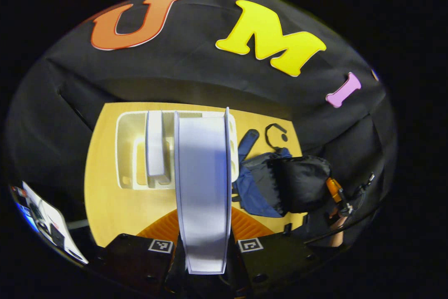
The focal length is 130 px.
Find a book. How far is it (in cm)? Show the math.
Location: (202, 187)
Endpoints: (176, 193), (231, 192)
Span in pixels = √((231 − 176)² + (193 − 192)²) = 55 px
True span ≈ 4.2 cm
Depth = focal length × true span / span in pixels = 130 × 4.2 / 55 = 9.9 cm
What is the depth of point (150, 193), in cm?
41.1
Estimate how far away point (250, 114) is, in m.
0.664
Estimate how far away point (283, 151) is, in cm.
53.2
